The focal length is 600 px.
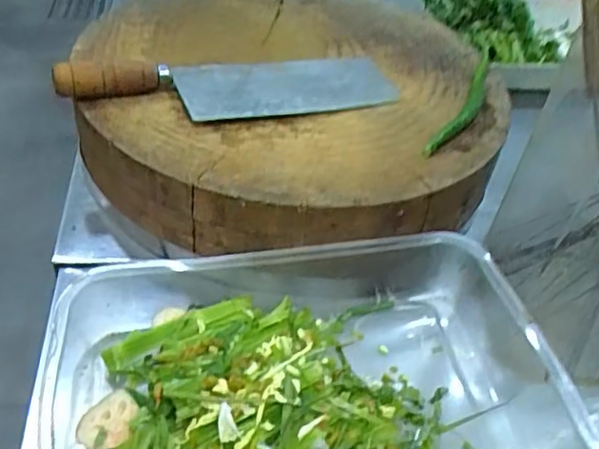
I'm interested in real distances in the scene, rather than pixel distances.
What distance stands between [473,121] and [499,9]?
0.309m

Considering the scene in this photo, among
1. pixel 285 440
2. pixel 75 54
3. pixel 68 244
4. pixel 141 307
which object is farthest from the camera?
pixel 75 54

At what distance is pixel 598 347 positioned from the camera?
48.4 cm

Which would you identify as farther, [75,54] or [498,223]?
[75,54]

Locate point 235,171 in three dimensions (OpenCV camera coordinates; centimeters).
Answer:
(-5.3, -4.3, 49.3)

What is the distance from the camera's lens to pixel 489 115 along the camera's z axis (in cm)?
59.3

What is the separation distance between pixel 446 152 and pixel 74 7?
94.88 inches

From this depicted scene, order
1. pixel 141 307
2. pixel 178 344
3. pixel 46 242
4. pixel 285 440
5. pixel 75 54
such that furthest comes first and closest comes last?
pixel 46 242
pixel 75 54
pixel 141 307
pixel 178 344
pixel 285 440

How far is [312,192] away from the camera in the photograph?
19.02 inches

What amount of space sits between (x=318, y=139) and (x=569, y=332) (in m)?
0.266

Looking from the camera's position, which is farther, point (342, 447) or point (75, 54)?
point (75, 54)

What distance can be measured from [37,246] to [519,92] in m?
1.399

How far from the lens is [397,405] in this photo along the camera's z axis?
44.3 cm

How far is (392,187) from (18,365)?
45.89 inches

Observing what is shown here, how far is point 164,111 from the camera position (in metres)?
0.547

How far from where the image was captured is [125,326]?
0.500 m

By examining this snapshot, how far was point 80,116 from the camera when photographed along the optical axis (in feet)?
1.796

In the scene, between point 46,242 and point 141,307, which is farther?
point 46,242

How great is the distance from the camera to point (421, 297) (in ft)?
1.758

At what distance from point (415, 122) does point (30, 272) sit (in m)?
1.378

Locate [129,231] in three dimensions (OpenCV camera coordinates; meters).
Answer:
(-0.160, 0.007, 0.565)

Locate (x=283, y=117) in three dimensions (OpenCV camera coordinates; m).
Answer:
(-0.014, -0.098, 0.553)

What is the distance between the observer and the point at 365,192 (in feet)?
1.620
